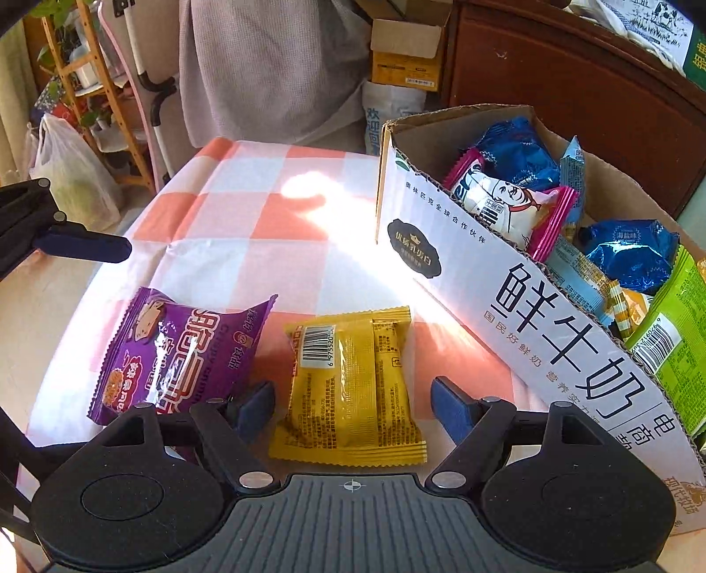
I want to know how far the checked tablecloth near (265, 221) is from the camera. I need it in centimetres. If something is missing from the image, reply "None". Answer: Looks like 22.9 centimetres.
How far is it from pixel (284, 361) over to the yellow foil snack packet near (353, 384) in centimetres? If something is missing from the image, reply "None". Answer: They're about 4.5 centimetres apart.
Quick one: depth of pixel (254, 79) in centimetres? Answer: Maybe 46.4 centimetres.
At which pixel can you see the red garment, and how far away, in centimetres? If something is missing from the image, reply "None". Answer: None
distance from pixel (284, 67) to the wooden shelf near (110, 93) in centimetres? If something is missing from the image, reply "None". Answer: About 40.3 centimetres apart.
